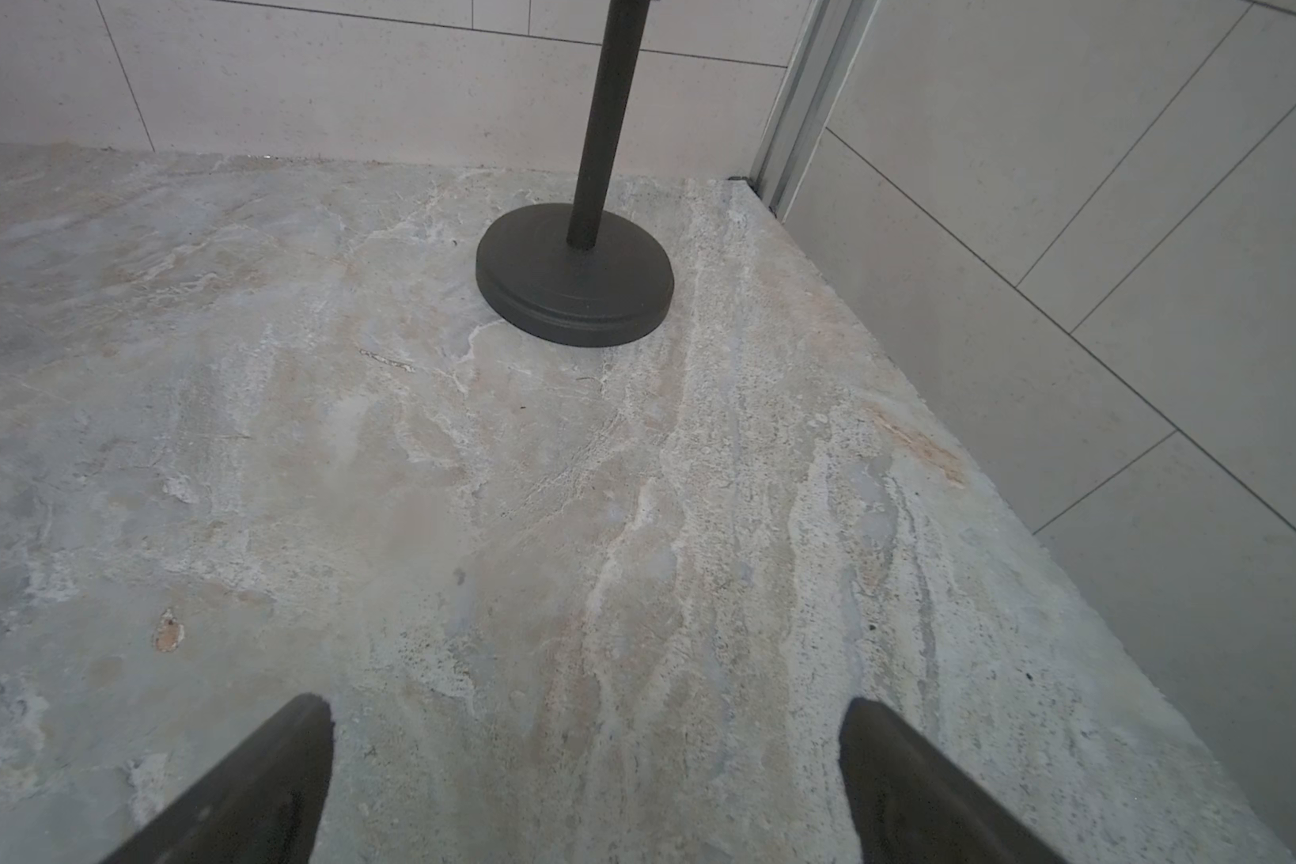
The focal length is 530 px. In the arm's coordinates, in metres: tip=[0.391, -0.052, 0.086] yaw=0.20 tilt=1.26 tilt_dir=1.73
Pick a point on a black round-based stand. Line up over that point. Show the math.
Black round-based stand: at (576, 276)
Where the gripper would land: (559, 813)
Error right in the picture: about -0.005 m, ignoring height (the point only appears right of the landing spot because of the viewpoint)
Error up in the picture: about 0.214 m
Picture right, in the arm's axes = (cos(yaw), sin(yaw)) = (cos(0.20), sin(0.20)) = (0.980, 0.199)
Picture up, in the arm's axes = (-sin(yaw), cos(yaw)) = (-0.199, 0.980)
Move = error right * picture right + error up * picture up = -0.005 * (0.980, 0.199) + 0.214 * (-0.199, 0.980) = (-0.047, 0.209) m
New position = tip + move = (0.391, -0.052) + (-0.047, 0.209) = (0.344, 0.157) m
Distance to move = sqrt((-0.047)^2 + 0.209^2) = 0.214 m
Lined up before the move (within 0.02 m)? 0.214 >= 0.02, so no
